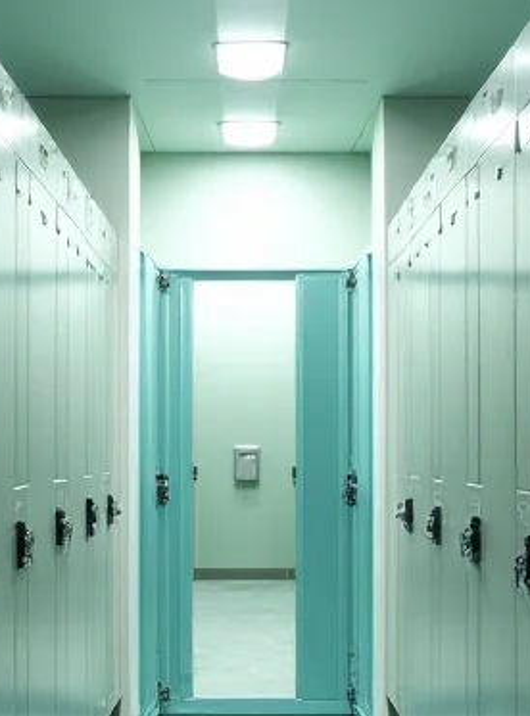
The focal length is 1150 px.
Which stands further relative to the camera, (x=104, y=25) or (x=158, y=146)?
(x=158, y=146)

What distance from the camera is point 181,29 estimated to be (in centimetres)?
505

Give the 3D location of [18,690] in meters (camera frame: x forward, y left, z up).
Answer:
(3.13, 0.69, -0.92)

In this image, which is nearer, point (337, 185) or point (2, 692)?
point (2, 692)

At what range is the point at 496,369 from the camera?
3192 millimetres

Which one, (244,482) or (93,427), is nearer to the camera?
(93,427)

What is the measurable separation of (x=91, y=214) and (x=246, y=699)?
299 cm

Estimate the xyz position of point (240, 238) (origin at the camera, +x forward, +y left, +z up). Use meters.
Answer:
(6.77, 0.14, 0.68)

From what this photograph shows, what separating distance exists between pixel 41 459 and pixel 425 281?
5.71 ft

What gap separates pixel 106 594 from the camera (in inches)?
204

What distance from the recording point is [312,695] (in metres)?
6.33

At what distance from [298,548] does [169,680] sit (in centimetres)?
105

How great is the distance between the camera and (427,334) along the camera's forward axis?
4.47m

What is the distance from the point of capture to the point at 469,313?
3598 millimetres

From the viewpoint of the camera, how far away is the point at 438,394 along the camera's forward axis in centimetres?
418

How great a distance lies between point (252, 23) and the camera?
4.96 m

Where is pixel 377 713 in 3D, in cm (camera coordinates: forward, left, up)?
(563, -57, -178)

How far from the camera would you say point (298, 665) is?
6340mm

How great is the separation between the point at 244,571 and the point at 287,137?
21.3 feet

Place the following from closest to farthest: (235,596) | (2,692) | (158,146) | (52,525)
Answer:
(2,692), (52,525), (158,146), (235,596)

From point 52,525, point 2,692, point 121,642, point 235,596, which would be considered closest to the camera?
point 2,692

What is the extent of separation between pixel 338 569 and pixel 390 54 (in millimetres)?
2739

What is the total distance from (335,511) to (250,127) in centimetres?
214
